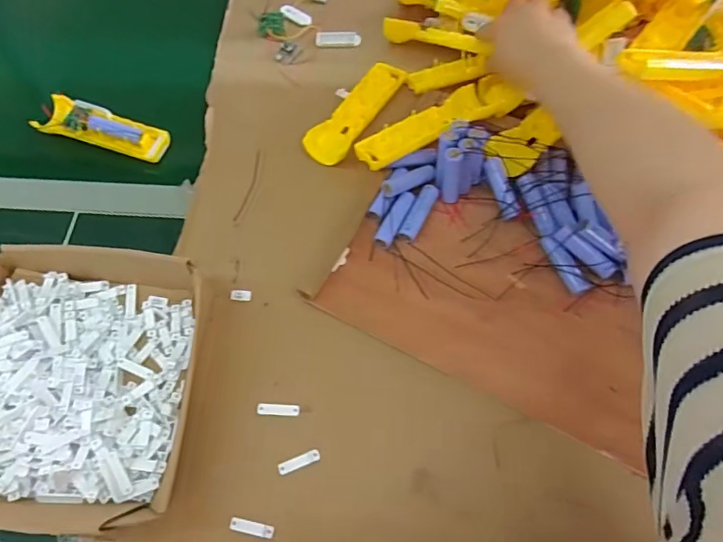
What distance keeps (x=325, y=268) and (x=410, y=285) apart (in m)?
0.090

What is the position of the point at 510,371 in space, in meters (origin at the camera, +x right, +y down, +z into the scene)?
(0.135, 0.091, 0.460)

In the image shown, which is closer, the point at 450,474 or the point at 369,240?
the point at 450,474

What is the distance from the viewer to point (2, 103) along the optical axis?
92.3 cm

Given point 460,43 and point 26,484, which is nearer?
point 26,484

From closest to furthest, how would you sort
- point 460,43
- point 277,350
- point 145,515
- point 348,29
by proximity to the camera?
point 145,515, point 277,350, point 460,43, point 348,29

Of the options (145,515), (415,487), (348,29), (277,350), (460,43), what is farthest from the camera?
(348,29)

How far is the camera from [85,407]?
0.452 metres

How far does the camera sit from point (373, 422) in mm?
463

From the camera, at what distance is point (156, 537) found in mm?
434

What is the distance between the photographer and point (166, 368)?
0.478m

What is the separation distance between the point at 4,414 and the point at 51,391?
37 mm

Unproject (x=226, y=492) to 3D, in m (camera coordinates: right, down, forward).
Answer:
(-0.118, 0.194, 0.444)

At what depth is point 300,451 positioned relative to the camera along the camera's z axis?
45.7 cm

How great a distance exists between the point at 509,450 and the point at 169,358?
324mm

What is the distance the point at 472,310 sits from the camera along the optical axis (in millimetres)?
492

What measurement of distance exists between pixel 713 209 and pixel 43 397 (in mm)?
533

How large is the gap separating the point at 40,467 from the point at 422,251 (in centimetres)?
39.1

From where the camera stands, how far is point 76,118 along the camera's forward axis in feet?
2.018

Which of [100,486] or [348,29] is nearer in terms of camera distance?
[100,486]

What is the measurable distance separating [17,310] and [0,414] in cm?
10.1

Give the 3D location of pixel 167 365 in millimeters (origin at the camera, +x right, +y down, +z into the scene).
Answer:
(-183, 90, 482)

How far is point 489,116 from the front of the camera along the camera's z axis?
55.9 cm
